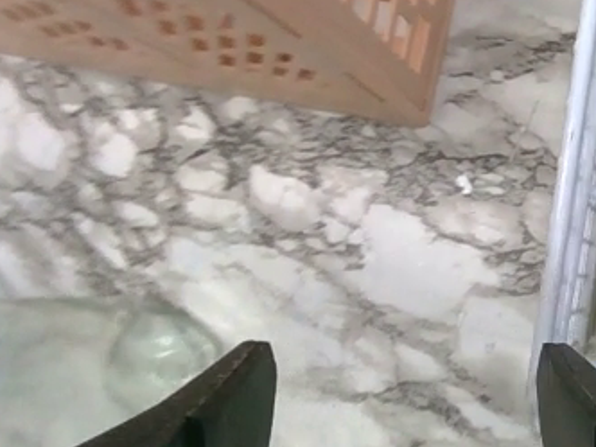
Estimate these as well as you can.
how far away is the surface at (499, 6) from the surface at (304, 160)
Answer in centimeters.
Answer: 10.8
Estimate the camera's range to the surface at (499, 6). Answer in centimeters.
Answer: 32.4
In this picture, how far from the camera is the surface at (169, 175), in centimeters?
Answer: 38.3
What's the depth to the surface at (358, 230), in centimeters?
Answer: 34.2
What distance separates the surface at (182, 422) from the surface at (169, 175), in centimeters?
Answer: 28.6
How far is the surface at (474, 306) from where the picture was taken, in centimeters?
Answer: 31.8
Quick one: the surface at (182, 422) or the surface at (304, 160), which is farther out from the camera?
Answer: surface at (304, 160)
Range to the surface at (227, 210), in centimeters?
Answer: 36.9
